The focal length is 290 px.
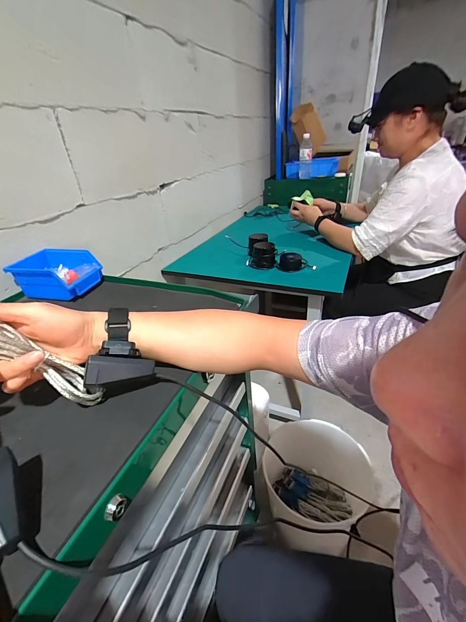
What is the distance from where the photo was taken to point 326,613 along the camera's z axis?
0.404 metres

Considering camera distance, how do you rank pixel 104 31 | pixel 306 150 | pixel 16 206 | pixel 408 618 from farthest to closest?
1. pixel 306 150
2. pixel 104 31
3. pixel 16 206
4. pixel 408 618

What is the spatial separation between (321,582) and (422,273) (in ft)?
3.187

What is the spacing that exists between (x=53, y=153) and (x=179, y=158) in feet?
1.860

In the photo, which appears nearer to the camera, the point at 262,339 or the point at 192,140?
the point at 262,339

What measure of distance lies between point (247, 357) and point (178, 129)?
99.3 cm

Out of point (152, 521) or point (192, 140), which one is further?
point (192, 140)

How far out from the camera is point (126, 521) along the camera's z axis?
11.26 inches

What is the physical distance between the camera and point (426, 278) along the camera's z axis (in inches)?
40.40

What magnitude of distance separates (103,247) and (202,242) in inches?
19.64

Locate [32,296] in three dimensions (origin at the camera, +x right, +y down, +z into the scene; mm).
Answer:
(-415, -30, 595)

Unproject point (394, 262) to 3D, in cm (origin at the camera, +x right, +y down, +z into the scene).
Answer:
(59.4, -17.8, 105.7)

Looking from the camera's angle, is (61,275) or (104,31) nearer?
(61,275)

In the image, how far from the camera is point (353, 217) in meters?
1.253

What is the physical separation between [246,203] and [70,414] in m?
1.493

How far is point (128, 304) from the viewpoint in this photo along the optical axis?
1.960 ft

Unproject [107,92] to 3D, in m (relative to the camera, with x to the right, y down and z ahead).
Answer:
(-0.455, -0.792, 1.040)

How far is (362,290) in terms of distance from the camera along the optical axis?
116.5 cm

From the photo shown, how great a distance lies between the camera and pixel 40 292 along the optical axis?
1.908ft

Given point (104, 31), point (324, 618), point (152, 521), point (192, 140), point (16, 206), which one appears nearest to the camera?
point (152, 521)

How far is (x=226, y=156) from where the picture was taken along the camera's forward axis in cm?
126.4

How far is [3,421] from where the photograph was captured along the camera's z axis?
32.6 centimetres

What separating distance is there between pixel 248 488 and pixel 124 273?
0.701 metres
